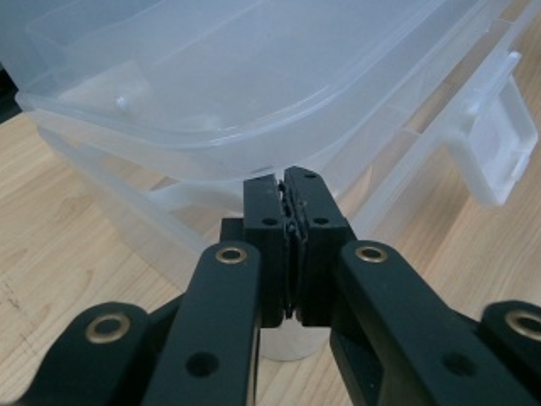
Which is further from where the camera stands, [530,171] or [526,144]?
[530,171]

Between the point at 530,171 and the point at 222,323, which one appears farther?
the point at 530,171

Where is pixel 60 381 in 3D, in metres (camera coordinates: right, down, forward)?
(-0.028, 0.024, 0.047)

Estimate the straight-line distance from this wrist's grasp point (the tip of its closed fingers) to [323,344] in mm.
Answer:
120

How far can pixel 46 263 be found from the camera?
252mm

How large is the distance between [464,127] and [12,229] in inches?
12.36

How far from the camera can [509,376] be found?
4.9 centimetres

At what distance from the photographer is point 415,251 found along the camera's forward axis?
238 mm

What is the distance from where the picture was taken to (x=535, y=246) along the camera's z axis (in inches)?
9.24

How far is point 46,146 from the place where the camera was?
340mm

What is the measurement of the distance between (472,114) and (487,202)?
0.160 feet

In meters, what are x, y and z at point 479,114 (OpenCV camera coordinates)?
(0.099, -0.042, 0.178)

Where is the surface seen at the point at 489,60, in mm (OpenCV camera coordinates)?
(111, -73, 191)

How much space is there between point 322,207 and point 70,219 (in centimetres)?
25.1

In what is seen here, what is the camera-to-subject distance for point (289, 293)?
90 millimetres

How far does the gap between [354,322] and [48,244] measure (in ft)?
0.855

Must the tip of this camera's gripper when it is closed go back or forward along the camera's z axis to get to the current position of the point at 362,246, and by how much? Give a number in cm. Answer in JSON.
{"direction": "back", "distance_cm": 3.2}

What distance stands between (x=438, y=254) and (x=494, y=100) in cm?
9.5

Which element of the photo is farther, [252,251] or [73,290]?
[73,290]

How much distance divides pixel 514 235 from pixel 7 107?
2.003m

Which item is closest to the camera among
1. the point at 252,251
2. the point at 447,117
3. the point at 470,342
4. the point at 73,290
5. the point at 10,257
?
the point at 470,342

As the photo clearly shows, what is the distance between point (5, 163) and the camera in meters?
0.330

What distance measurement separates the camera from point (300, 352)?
0.194 m

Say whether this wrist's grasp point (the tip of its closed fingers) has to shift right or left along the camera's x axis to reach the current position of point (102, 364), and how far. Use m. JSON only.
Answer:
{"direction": "left", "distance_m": 0.028}

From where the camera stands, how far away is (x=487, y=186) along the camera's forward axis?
19.0cm

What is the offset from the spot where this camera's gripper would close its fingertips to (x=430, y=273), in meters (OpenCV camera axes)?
(0.093, 0.041, 0.115)

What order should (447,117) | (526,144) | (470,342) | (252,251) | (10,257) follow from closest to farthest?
(470,342), (252,251), (447,117), (526,144), (10,257)
